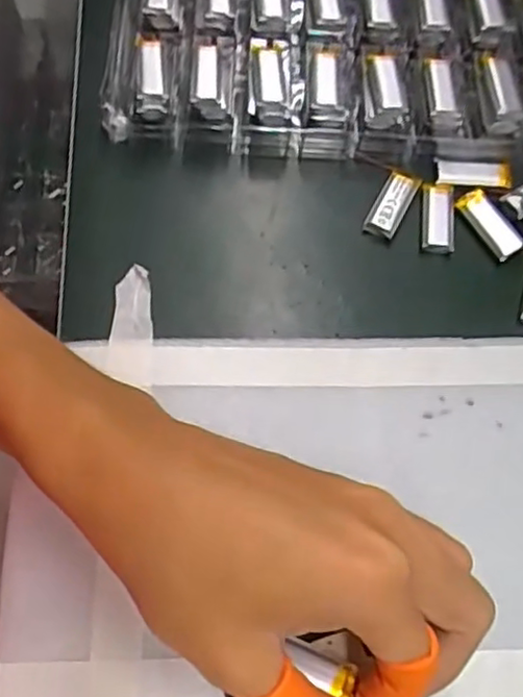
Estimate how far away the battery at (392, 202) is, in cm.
34.7
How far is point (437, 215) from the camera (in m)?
0.343
